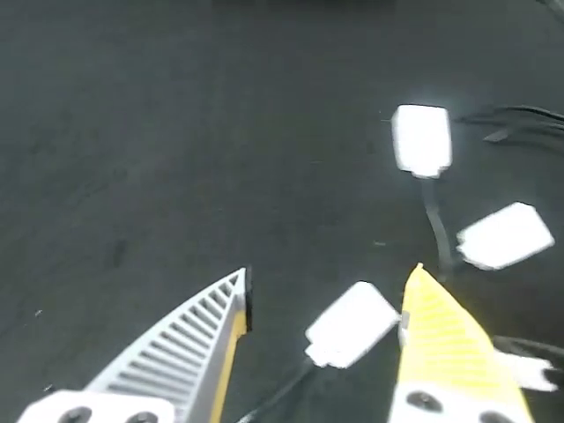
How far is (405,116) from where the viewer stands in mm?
300

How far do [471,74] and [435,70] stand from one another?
0.03 m

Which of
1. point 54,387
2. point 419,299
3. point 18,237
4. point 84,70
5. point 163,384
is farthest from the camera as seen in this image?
point 84,70

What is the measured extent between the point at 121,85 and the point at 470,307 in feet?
0.96

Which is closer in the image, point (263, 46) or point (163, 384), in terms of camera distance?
point (163, 384)

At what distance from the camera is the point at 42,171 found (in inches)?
10.72

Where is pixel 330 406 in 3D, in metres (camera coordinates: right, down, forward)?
(0.034, 0.120, 0.241)

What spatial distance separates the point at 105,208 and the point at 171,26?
0.16 m

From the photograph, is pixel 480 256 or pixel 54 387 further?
pixel 480 256

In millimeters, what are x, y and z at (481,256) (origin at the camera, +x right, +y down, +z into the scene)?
(138, 33, 266)

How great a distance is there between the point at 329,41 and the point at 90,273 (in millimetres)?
251

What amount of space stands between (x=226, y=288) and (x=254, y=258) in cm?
15.2

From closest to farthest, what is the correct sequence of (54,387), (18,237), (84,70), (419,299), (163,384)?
(163,384)
(419,299)
(54,387)
(18,237)
(84,70)

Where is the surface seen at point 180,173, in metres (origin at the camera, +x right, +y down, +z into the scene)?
(-0.065, -0.023, 0.281)

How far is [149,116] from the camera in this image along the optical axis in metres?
0.29

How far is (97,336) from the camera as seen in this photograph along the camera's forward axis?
24.2 cm

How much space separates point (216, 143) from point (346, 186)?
10.0 cm

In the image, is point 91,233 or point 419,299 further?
point 91,233

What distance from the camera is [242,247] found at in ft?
0.88

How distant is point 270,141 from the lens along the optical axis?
11.64 inches

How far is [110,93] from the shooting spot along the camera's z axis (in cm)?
29.6

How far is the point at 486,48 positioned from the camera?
343mm

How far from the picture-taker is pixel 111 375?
0.267 feet
